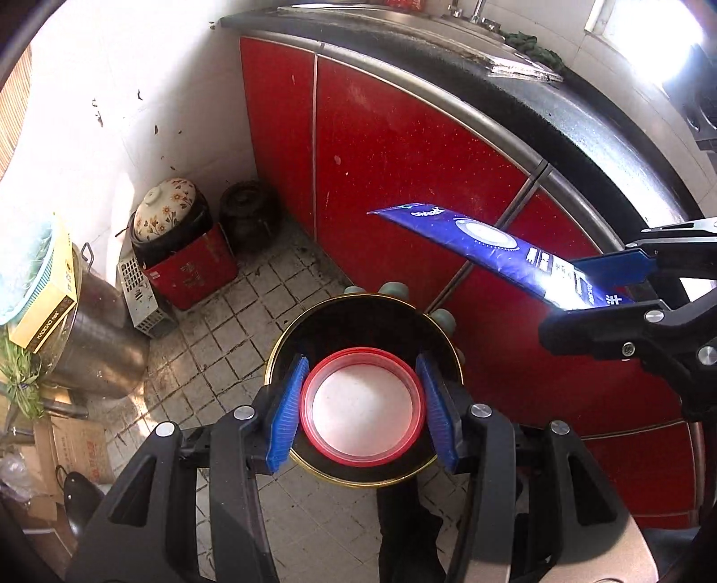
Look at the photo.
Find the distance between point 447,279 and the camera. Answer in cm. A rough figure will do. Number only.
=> 44
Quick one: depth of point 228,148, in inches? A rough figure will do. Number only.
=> 30
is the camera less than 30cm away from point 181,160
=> Nope.
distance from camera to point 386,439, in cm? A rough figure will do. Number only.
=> 9
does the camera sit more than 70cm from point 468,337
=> Nope.
